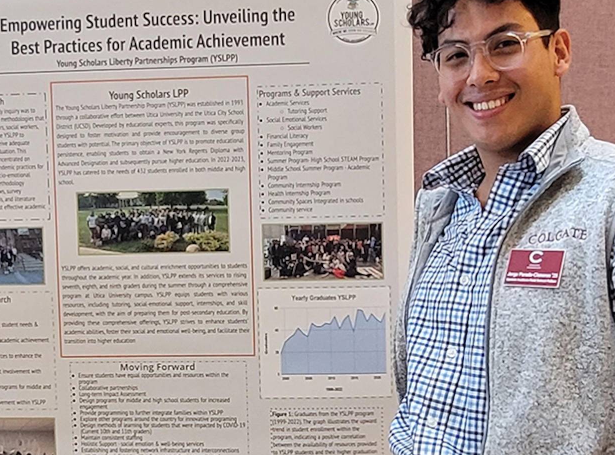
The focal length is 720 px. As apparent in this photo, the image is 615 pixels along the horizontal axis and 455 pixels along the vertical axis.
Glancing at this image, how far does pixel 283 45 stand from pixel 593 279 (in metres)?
0.86

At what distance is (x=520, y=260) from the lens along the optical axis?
878 millimetres

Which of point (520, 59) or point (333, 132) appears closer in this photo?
point (520, 59)

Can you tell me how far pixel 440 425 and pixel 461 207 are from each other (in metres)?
0.32

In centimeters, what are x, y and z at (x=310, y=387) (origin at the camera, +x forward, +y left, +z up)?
(148, -1, -33)

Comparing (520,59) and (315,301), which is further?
(315,301)

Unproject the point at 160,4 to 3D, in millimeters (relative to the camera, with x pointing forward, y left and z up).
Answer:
(1466, 297, 452)

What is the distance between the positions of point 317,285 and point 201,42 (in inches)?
21.6

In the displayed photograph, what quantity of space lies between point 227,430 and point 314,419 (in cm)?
18

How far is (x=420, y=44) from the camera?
1.47m

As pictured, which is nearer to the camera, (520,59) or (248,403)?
(520,59)

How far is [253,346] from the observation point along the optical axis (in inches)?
58.6

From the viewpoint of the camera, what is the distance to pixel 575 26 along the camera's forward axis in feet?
4.79

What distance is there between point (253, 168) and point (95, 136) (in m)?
0.34

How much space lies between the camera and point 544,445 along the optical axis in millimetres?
844

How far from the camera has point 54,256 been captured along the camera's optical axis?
1513 mm

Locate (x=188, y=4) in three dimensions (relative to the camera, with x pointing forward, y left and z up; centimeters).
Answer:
(147, 24, 45)

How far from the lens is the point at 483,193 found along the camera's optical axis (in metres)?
1.04

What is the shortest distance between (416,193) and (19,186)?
0.83 meters

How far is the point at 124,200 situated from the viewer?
150 cm

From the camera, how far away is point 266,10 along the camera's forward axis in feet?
4.81
